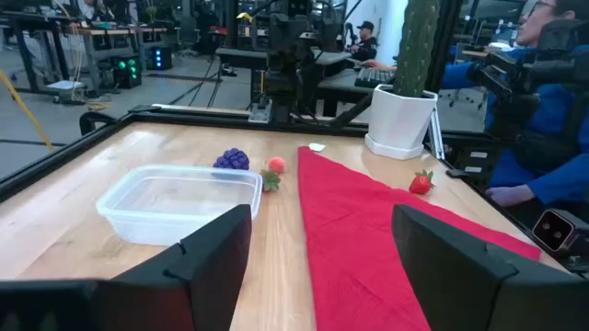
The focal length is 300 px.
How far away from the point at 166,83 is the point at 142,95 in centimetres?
74.8

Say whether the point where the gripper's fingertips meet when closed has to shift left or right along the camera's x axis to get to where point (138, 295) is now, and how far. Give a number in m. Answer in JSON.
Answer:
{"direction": "left", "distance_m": 0.034}

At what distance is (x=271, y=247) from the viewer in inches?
13.75

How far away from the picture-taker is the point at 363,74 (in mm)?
1239

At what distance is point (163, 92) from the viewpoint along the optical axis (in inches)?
159.39

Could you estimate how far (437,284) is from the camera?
0.08 meters

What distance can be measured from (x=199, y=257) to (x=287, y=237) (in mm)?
310

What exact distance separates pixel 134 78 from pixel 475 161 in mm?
4515

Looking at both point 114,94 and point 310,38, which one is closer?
point 310,38

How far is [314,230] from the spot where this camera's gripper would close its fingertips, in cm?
27.8

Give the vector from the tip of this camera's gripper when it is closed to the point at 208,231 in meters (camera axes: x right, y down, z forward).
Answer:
(-0.035, -0.002, -0.027)

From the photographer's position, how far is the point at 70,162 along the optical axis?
501 mm

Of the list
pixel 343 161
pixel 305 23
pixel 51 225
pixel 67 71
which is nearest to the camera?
pixel 51 225

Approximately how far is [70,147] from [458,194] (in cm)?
68.8

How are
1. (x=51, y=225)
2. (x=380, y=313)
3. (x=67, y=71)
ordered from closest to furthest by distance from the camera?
1. (x=380, y=313)
2. (x=51, y=225)
3. (x=67, y=71)

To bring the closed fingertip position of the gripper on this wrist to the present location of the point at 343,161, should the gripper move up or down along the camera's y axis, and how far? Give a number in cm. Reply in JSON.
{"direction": "up", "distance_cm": 3.4}

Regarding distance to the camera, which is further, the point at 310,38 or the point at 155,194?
the point at 310,38

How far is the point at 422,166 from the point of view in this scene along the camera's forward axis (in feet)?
2.05

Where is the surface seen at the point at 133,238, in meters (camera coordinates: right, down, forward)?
(-0.184, 0.079, 0.333)

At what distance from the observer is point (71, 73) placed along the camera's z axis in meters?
3.76

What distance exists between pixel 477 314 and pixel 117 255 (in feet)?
1.15

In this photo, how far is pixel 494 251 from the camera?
68mm

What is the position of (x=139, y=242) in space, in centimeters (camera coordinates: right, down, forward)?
(-17.9, 8.4, 33.6)

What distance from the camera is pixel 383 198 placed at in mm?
476

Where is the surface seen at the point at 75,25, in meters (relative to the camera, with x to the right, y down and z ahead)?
(-2.632, -1.701, 3.492)

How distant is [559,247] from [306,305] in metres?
0.34

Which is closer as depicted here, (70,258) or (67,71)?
(70,258)
